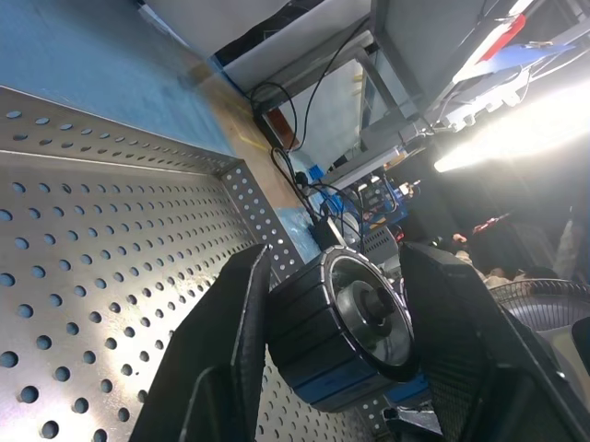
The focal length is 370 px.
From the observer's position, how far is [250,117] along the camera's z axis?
2.926ft

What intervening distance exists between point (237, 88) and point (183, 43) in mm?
297

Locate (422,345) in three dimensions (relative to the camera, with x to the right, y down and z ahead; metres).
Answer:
(0.031, 0.029, 0.087)

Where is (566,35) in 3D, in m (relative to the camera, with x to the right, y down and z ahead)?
(0.680, -0.473, 0.896)

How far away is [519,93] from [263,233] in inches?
38.86

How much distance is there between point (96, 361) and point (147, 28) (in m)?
0.493

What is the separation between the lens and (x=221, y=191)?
433mm

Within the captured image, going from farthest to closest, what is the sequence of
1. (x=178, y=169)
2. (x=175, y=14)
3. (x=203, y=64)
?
(x=203, y=64)
(x=175, y=14)
(x=178, y=169)

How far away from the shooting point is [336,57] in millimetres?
1031

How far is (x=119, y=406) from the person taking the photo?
0.158 metres

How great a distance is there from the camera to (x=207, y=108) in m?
0.570

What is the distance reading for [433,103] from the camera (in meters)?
0.866

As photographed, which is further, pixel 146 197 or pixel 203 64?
pixel 203 64

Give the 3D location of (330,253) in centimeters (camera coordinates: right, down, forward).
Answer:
(1.0, 0.8, 10.1)

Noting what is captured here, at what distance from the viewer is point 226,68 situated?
2.806ft

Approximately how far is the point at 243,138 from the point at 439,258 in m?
0.647

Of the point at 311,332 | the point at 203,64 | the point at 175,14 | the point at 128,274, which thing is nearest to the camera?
the point at 311,332

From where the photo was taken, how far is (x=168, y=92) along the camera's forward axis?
42.9cm

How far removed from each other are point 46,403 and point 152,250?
0.387ft

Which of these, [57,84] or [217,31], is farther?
[217,31]

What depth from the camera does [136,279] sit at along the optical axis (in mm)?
212

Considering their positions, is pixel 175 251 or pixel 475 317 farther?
pixel 175 251

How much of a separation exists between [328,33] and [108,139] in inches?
34.10
